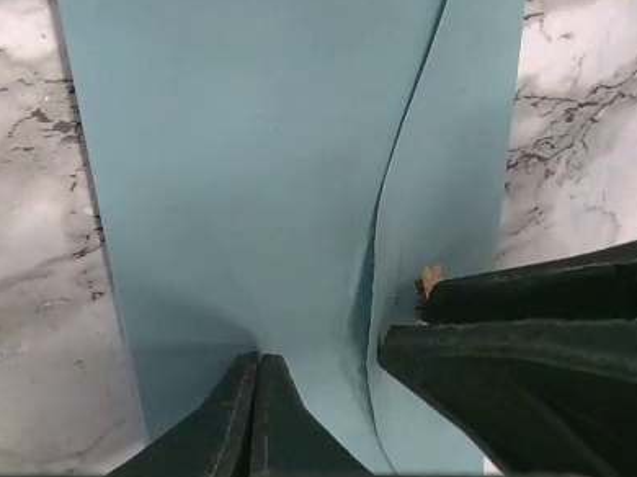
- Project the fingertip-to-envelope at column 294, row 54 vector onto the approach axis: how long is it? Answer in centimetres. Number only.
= 3.8
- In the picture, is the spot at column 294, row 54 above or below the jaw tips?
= above
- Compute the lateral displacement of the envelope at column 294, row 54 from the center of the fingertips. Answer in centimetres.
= right by 0.8
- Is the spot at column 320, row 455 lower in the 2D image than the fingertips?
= yes
